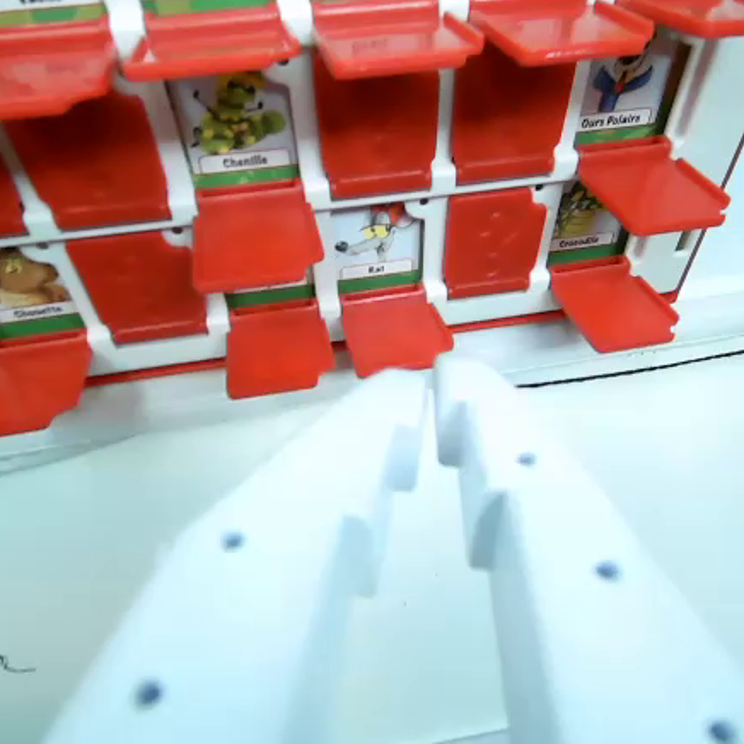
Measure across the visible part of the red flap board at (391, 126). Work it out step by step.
True size ≈ 2.8 cm
Opposite edges: (319, 126), (437, 126)
Size in the image = 437 − 319 = 118 px
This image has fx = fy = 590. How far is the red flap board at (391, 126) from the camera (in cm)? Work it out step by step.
Distance from the camera = focal length × true size ÷ size in the image = 590 × 2.8 ÷ 118 = 14.0 cm
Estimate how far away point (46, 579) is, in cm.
19.0
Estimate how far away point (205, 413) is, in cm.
18.8
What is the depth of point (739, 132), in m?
0.153
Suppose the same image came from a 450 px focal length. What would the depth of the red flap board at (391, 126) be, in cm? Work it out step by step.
Distance from the camera = focal length × true size ÷ size in the image = 450 × 2.8 ÷ 118 = 10.7 cm
